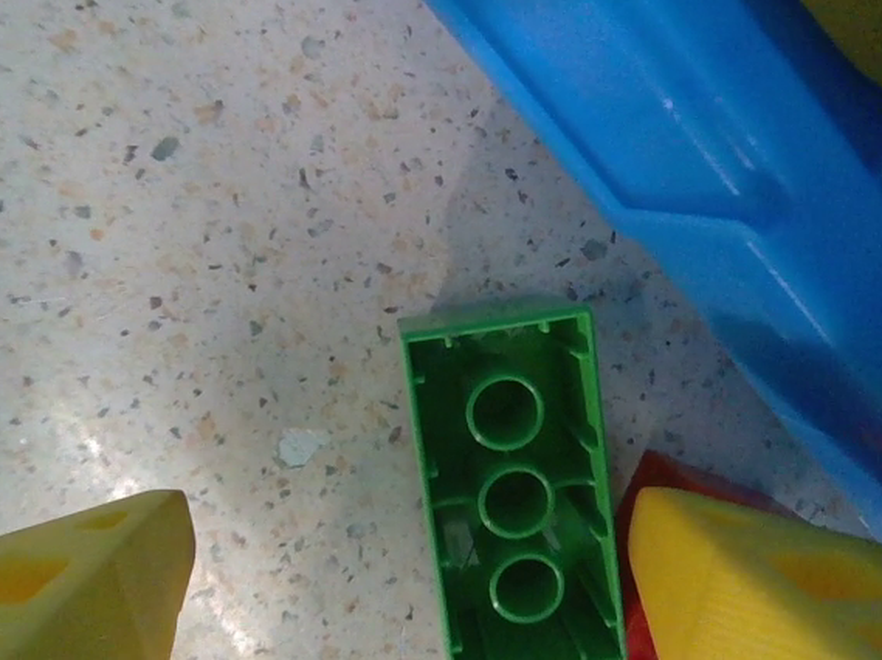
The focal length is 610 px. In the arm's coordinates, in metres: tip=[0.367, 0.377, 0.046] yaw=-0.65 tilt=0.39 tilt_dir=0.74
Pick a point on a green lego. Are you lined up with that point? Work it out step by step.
Green lego: at (504, 388)
Spot straight below the gripper: (399, 454)
Offset right in the image ≈ 0.018 m
Offset up in the image ≈ 0.016 m
Image right, in the arm's axes = (cos(yaw), sin(yaw)) = (cos(-0.65), sin(-0.65)) = (0.796, -0.605)
Image up, in the arm's axes = (-sin(yaw), cos(yaw)) = (0.605, 0.796)
Move = offset right × image right + offset up × image up = 0.018 × (0.796, -0.605) + 0.016 × (0.605, 0.796) = (0.024, 0.002) m
Goal = tip + move = (0.367, 0.377) + (0.024, 0.002) = (0.391, 0.379) m
Distance to move = √(0.024² + 0.002²) = 0.024 m
Lined up (within 0.02 m)? 0.024 ≥ 0.02, so no
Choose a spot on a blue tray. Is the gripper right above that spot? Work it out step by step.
Blue tray: at (659, 56)
Spot straight below the gripper: (399, 454)
Offset right in the image ≈ 0.023 m
Offset up in the image ≈ 0.062 m
Image right, in the arm's axes = (cos(yaw), sin(yaw)) = (cos(-0.65), sin(-0.65)) = (0.796, -0.605)
Image up, in the arm's axes = (-sin(yaw), cos(yaw)) = (0.605, 0.796)
Move = offset right × image right + offset up × image up = 0.023 × (0.796, -0.605) + 0.062 × (0.605, 0.796) = (0.056, 0.035) m
Goal = tip + move = (0.367, 0.377) + (0.056, 0.035) = (0.423, 0.412) m
Distance to move = √(0.056² + 0.035²) = 0.066 m
Lined up (within 0.02 m)? 0.066 ≥ 0.02, so no
